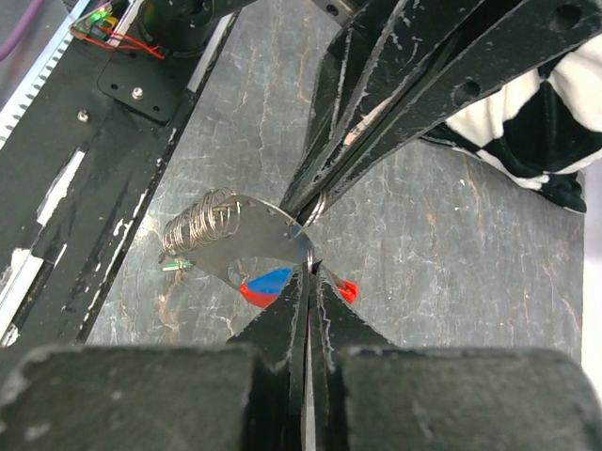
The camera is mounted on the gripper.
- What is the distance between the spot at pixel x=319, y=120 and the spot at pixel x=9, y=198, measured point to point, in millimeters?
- About 286 millimetres
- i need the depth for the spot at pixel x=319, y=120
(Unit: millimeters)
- About 170 millimetres
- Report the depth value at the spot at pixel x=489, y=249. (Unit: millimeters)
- About 592 millimetres
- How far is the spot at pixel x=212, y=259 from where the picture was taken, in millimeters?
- About 200 millimetres
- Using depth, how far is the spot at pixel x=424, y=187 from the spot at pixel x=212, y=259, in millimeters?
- About 419 millimetres
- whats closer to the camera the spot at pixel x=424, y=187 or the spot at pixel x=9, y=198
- The spot at pixel x=9, y=198
